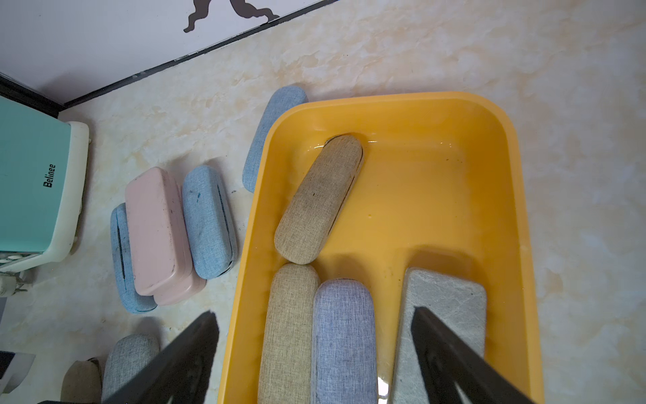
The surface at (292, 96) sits 33.7 centimetres from the camera.
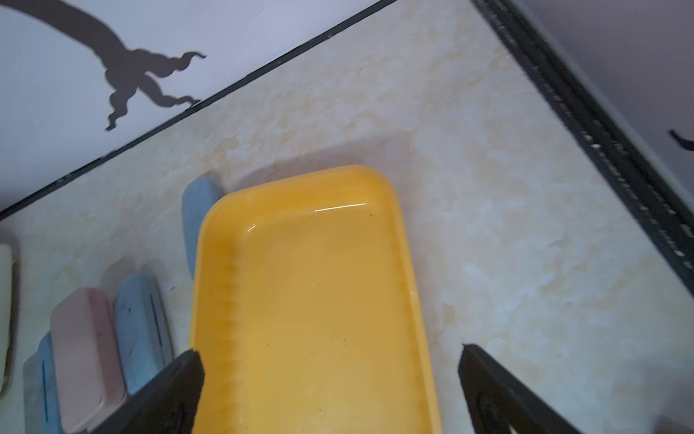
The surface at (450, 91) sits 39.2 centimetres from the camera.
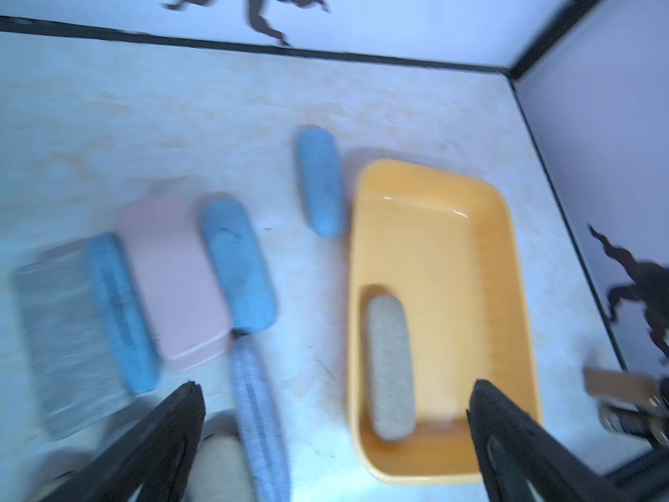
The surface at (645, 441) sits 48.1 centimetres from the camera.
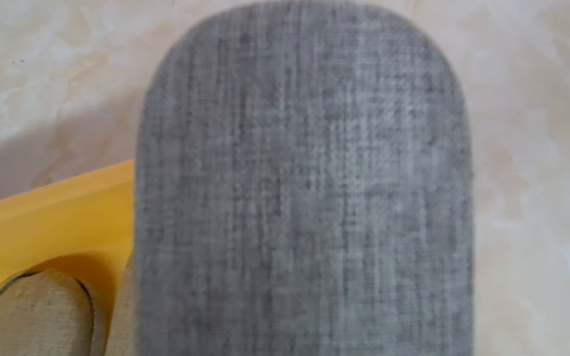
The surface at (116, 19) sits 25.5 centimetres from the camera.
